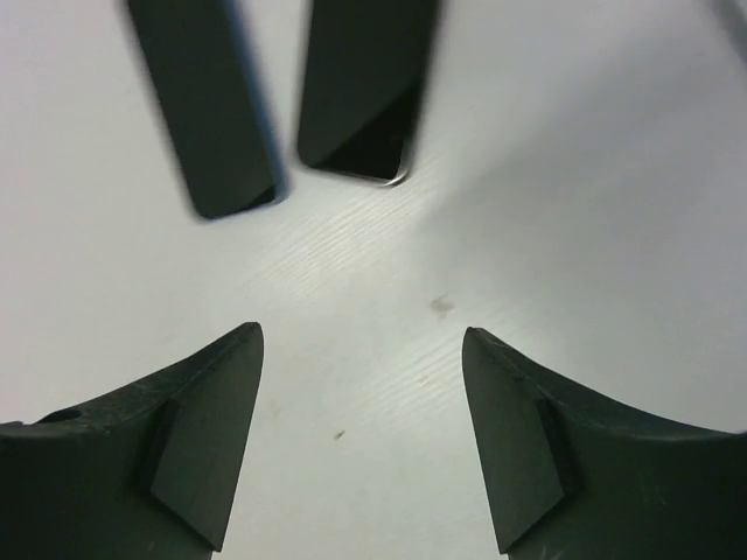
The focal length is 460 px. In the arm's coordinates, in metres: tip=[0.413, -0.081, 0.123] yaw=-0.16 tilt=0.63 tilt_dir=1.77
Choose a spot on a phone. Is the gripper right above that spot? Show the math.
Phone: pixel (369, 46)
Spot straight below the gripper: (420, 251)
Offset right in the image ≈ -0.029 m
Offset up in the image ≈ 0.110 m
Image right, in the arm's axes = (cos(yaw), sin(yaw)) = (cos(-0.16), sin(-0.16)) = (0.987, -0.159)
Image up, in the arm's axes = (-sin(yaw), cos(yaw)) = (0.159, 0.987)
Move = offset right × image right + offset up × image up = -0.029 × (0.987, -0.159) + 0.110 × (0.159, 0.987) = (-0.011, 0.113) m
Target = tip + move = (0.413, -0.081) + (-0.011, 0.113) = (0.402, 0.032) m
Length of the move = √((-0.011)² + 0.113²) = 0.114 m
Lined up (within 0.02 m)? 0.114 ≥ 0.02, so no
